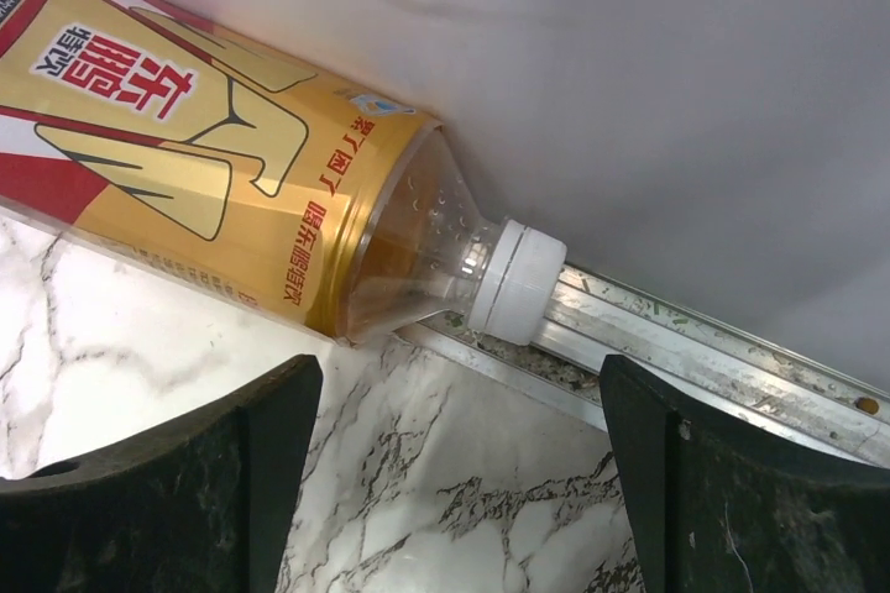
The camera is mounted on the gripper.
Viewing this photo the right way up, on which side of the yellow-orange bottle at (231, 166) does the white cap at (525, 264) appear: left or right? Right.
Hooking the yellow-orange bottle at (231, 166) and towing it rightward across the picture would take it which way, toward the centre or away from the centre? Toward the centre.
